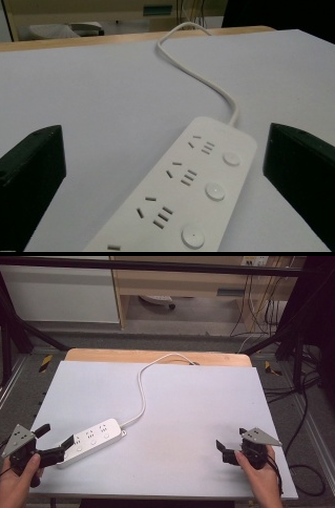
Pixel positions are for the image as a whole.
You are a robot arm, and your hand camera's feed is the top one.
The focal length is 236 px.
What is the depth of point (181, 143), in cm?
21.7
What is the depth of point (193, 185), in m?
0.183
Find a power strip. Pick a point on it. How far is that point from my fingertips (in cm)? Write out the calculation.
Where the fingertips would meet: pixel (159, 137), depth ≈ 11.4 cm
Power strip: pixel (191, 187), depth ≈ 18.1 cm
Forward = object depth - fingertip depth = 18.1 - 11.4 = 6.7 cm
Right of the fingertips ≈ 3.1 cm
Down from the fingertips ≈ 4.3 cm
Straight-line distance = √(forward² + right² + down²) = √(6.7² + 3.1² + 4.3²) = 8.5 cm
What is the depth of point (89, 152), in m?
0.240
